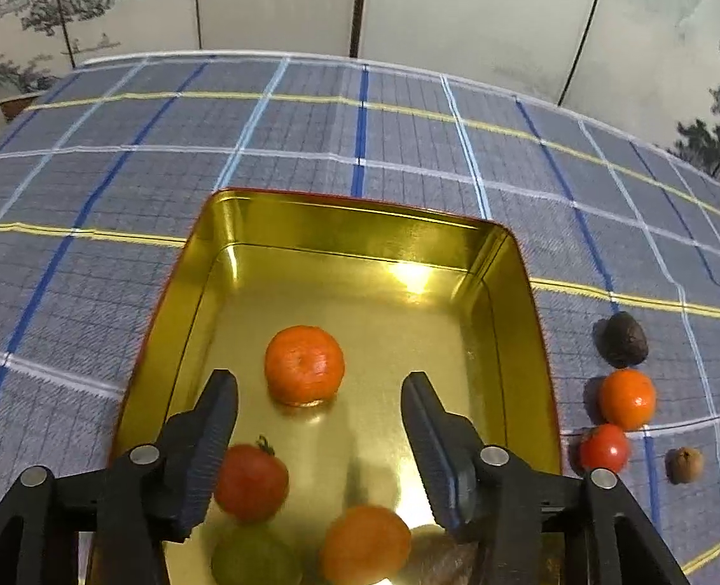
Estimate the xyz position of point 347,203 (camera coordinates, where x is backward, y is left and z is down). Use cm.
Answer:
(-21.0, 0.6, -4.8)

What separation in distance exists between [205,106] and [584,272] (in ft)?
1.258

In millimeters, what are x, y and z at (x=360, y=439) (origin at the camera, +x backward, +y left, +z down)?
(-183, -2, 72)

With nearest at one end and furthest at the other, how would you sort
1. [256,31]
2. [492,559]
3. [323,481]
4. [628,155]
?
[492,559] < [323,481] < [628,155] < [256,31]

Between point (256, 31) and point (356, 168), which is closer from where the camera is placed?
point (356, 168)

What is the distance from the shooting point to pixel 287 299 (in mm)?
223

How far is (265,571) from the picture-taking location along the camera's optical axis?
0.114 metres

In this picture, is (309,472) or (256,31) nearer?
(309,472)

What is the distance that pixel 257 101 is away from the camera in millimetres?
358

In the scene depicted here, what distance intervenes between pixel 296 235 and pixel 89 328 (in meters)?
0.139

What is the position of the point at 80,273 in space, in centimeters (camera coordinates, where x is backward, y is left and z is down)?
(-21.0, 18.3, -1.1)

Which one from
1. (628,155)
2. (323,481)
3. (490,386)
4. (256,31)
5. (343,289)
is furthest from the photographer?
(256,31)

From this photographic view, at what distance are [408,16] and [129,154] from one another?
2.130ft

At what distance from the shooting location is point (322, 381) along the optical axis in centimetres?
17.1

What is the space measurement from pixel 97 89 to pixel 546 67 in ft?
2.814

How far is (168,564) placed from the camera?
13.0cm

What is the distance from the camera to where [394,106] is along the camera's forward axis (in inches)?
15.08

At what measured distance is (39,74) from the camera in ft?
2.815

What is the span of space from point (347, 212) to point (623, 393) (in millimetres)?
193

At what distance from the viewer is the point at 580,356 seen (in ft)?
0.753

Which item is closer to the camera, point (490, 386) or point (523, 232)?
point (490, 386)

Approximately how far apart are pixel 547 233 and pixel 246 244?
23.5 cm

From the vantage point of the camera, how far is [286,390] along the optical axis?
0.559 ft
